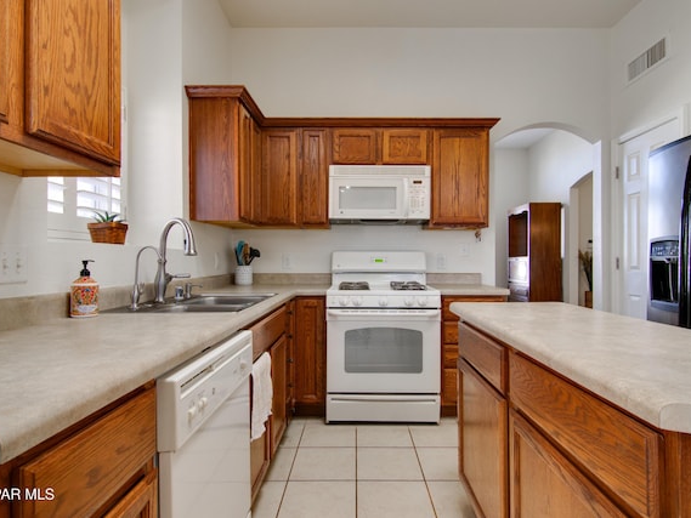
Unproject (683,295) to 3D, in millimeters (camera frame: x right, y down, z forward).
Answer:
(1718, 185, 1910)

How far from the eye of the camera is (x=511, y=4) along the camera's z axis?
2977 millimetres

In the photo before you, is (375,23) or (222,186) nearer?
(222,186)

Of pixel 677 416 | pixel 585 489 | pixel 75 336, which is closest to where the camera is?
pixel 677 416

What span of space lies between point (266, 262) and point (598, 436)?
2.88 meters

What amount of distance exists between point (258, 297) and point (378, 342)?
88 cm

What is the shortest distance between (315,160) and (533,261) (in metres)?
3.70

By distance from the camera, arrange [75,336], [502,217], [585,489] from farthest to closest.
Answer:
[502,217]
[75,336]
[585,489]

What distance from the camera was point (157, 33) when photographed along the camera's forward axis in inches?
94.4

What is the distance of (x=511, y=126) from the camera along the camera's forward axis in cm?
327

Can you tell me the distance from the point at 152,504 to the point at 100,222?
4.69 ft

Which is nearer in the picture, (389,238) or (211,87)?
(211,87)

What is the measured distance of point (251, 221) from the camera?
277 cm

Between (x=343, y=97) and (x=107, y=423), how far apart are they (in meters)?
3.13

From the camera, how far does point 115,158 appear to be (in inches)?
49.1

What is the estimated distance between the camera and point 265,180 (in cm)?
301

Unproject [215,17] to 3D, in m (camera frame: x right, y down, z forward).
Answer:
(-0.98, -1.83, 2.96)

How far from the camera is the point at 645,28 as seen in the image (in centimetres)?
289

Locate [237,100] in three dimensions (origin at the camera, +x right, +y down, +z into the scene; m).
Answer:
(-0.68, -1.01, 2.48)

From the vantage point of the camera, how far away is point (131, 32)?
7.87 ft

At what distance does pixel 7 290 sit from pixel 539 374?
61.5 inches

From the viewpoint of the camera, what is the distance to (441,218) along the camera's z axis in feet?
9.77

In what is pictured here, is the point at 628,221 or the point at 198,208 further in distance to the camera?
the point at 628,221
